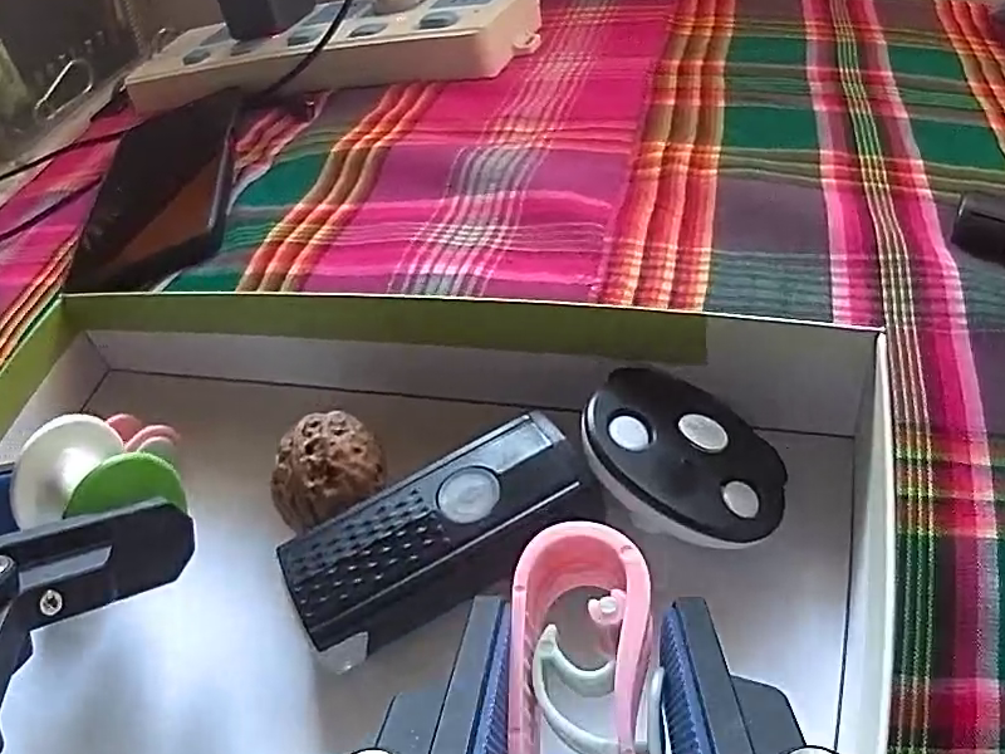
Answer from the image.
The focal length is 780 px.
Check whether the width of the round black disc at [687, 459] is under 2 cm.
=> No.
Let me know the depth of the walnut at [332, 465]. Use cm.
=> The walnut at [332, 465] has a depth from the camera of 16.2 cm.
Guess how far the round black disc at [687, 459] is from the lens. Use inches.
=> The round black disc at [687, 459] lies at roughly 6.0 in from the camera.
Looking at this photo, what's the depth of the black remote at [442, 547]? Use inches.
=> The range from the camera to the black remote at [442, 547] is 5.7 in.
